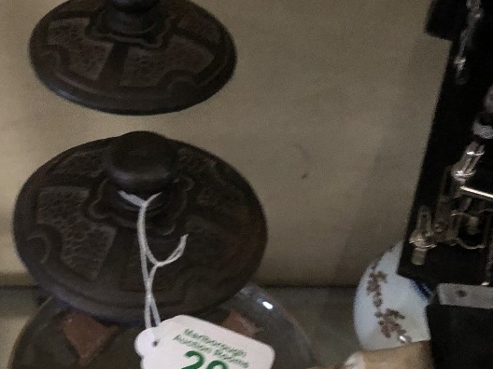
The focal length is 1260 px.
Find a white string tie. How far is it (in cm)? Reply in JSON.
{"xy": [150, 258], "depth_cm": 44.7}
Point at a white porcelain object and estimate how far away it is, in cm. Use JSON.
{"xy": [389, 305], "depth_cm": 55.9}
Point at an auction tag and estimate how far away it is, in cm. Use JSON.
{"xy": [205, 364], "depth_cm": 45.9}
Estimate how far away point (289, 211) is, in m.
0.627
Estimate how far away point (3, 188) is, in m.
0.604
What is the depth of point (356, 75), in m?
0.550
